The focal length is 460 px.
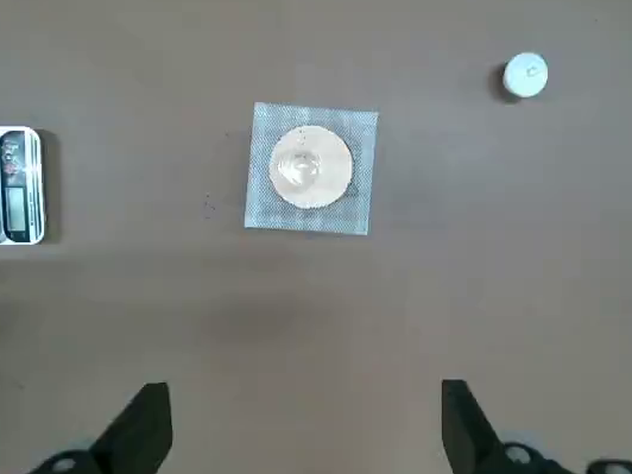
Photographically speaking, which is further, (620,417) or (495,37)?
(620,417)

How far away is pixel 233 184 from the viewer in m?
0.597

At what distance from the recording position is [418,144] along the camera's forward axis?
58.1 centimetres

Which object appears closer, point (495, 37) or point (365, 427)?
point (495, 37)

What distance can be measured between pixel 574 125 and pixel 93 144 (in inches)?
24.37

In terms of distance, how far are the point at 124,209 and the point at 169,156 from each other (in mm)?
92

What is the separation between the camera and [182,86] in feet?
1.923

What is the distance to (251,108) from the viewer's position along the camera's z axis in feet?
1.920

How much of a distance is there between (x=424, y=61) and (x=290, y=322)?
1.243 ft

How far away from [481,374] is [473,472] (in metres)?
0.551

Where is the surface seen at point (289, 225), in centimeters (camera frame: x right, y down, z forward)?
(-2.7, -1.2, 47.1)

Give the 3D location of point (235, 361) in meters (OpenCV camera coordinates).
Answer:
(-0.106, 0.166, 0.621)

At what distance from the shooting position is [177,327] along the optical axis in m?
0.620

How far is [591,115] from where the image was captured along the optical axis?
0.566m

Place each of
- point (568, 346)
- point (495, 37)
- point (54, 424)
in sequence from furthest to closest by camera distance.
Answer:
point (54, 424) > point (568, 346) > point (495, 37)

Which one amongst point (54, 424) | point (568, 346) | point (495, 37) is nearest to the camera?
point (495, 37)

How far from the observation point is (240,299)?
0.612 meters

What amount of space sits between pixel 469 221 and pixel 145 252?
1.392 ft

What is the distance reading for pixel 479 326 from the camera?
0.602 meters

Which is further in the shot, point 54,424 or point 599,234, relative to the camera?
point 54,424

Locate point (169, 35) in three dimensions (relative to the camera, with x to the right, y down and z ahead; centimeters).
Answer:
(-18.6, -25.6, 58.0)

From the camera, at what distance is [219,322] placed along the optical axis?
24.27 inches

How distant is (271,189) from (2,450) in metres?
0.539
